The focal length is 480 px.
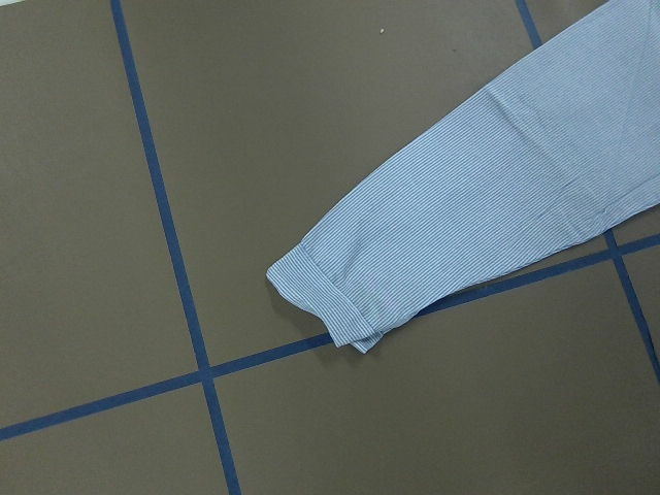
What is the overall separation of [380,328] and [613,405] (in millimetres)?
229

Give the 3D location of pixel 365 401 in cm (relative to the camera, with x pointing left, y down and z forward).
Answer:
(-3.1, 13.6, 43.1)

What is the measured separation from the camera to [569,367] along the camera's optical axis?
44.4cm

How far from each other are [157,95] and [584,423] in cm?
50.5

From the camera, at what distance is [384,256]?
0.449m

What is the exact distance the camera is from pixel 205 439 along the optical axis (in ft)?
1.373

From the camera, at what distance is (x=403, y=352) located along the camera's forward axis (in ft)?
1.441

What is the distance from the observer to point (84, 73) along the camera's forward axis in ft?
1.520

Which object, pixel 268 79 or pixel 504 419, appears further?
pixel 268 79

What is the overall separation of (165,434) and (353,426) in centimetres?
16.4

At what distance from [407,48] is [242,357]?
1.121 feet

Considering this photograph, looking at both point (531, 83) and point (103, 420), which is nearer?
point (103, 420)

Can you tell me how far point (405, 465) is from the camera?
1.390 ft

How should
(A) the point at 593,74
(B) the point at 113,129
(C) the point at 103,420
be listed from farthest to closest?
(A) the point at 593,74, (B) the point at 113,129, (C) the point at 103,420

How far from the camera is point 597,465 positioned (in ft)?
1.416

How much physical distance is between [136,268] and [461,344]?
306 millimetres

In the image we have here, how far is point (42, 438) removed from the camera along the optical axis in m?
0.412

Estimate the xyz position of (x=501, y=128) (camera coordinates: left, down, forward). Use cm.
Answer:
(-16.9, -12.1, 47.5)

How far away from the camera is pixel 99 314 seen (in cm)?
43.0

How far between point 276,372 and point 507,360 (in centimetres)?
21.2

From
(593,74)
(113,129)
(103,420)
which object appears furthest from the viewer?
(593,74)

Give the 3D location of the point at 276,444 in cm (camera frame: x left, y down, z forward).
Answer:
(4.7, 17.1, 42.1)

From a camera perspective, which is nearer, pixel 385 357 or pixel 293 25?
pixel 385 357
